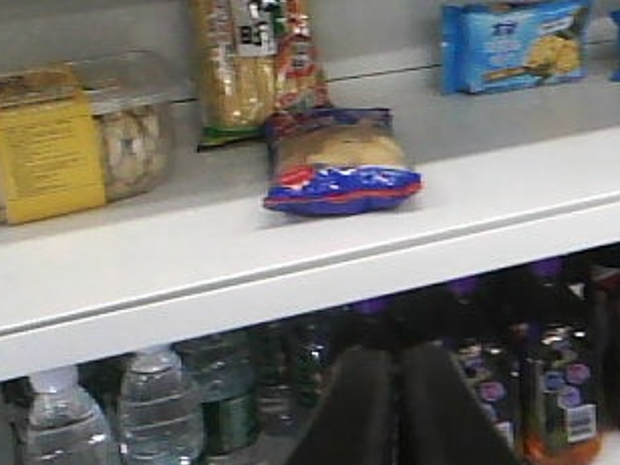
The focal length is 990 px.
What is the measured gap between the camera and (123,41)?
3.111 feet

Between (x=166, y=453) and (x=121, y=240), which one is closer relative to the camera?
(x=121, y=240)

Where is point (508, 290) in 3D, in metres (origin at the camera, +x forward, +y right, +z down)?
(0.885, 0.177, 0.053)

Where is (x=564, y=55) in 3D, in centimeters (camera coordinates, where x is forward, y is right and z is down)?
(97.4, 25.5, -17.7)

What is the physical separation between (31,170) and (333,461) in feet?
2.310

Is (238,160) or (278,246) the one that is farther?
(238,160)

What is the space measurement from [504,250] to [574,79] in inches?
14.56

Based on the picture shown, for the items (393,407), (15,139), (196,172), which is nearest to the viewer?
(393,407)

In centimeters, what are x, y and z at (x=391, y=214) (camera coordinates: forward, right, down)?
(72.4, 5.9, -1.3)

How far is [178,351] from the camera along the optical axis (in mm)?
867

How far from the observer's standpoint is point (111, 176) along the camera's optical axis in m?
0.792

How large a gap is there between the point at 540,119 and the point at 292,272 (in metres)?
0.343

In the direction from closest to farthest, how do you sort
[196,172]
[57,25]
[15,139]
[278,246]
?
[278,246] → [15,139] → [196,172] → [57,25]

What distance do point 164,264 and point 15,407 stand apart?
0.391 metres

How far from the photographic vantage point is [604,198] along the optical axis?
28.09 inches

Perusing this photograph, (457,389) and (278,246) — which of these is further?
(278,246)

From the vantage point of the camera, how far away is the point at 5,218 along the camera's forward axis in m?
0.781

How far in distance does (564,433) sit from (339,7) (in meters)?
0.465

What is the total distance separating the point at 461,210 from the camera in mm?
720

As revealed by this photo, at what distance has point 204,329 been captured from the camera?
2.150ft

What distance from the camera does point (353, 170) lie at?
0.721 meters

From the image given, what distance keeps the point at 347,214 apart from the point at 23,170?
0.242 m

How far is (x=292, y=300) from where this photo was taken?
2.184ft
